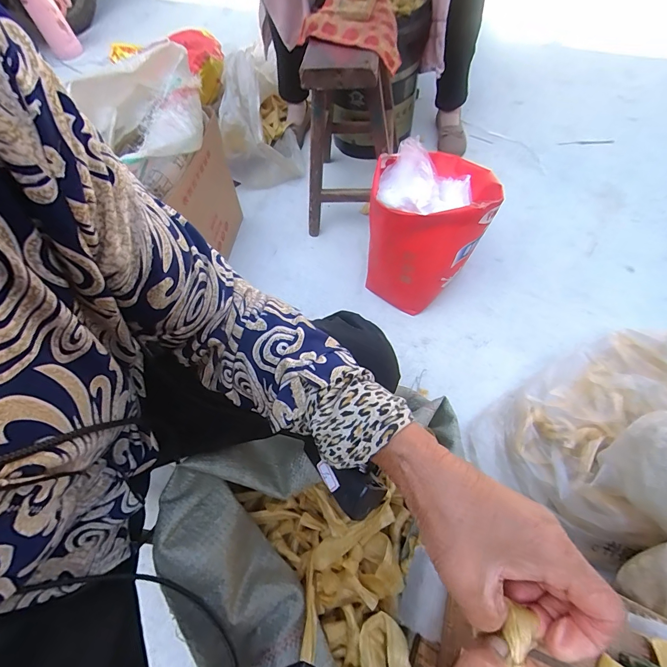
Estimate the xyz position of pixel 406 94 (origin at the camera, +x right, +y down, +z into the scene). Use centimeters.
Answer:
(20.9, -67.9, 101.0)

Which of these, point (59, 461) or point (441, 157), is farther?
point (441, 157)

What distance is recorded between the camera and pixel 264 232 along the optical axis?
1044mm

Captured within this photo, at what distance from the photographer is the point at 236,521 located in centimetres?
42.3

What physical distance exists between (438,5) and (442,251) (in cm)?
65.9

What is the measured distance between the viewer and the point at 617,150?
3.677 ft

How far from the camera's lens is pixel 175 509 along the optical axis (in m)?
0.386

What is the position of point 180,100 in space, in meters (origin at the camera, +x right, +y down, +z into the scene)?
(-0.297, -0.453, 0.691)

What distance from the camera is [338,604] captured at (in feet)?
1.450

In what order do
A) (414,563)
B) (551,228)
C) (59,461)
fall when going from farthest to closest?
(551,228) → (414,563) → (59,461)

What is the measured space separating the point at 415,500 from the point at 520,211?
3.357ft

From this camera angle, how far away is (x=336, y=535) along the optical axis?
0.461 m

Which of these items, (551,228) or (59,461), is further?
(551,228)

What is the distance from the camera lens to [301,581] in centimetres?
44.8

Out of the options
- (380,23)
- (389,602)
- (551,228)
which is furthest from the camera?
(551,228)

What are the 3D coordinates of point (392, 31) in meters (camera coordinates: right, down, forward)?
(0.117, -0.599, 0.705)

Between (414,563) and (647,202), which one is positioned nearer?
(414,563)

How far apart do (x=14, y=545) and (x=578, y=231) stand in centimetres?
120.6

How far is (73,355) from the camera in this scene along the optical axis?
210 mm

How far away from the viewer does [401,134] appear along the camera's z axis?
1.089 meters

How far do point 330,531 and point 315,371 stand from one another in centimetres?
30.7

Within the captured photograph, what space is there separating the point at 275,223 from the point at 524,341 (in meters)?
0.742

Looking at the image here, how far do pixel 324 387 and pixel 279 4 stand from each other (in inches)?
42.65
